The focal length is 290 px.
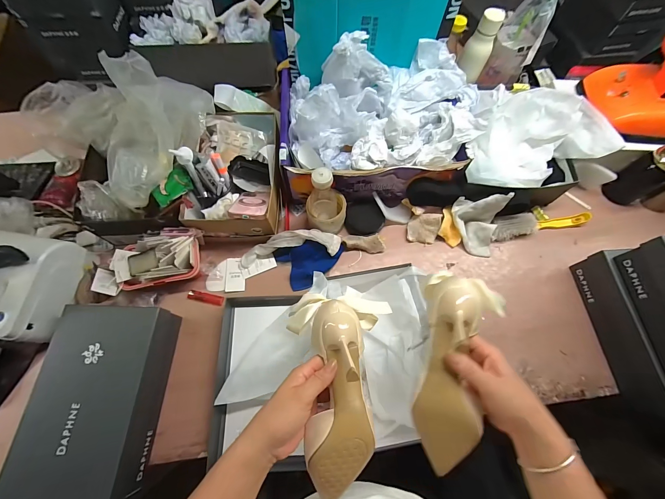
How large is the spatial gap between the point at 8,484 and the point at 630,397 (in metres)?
1.053

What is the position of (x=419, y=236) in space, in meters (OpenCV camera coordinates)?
(0.203, -0.031, 0.670)

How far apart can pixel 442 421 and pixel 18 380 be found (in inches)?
30.75

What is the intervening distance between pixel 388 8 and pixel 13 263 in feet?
2.779

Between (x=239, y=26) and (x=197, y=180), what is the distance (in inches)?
14.21

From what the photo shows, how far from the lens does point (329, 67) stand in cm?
60.5

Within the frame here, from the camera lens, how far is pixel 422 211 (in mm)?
667

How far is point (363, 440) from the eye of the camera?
32.6cm

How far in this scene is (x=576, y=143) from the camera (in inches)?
24.43

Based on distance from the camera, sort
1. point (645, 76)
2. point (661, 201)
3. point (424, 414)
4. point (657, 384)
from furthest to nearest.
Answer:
point (661, 201), point (645, 76), point (657, 384), point (424, 414)

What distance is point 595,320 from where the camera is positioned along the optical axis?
595mm

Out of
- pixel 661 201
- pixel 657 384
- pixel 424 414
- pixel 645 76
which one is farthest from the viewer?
pixel 661 201

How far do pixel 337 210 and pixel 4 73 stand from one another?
1.608 metres

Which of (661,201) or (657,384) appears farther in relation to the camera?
(661,201)

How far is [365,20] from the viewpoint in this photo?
58.1 centimetres

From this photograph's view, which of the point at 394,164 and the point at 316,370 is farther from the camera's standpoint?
the point at 394,164

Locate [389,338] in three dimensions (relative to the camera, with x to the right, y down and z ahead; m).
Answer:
(0.111, 0.172, 0.555)

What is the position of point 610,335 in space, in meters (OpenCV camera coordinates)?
(0.550, 0.170, 0.565)

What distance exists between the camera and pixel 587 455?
0.803 metres

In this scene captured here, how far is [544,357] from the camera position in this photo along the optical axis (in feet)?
1.892

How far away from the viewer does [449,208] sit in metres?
0.674

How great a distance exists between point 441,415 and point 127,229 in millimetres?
704
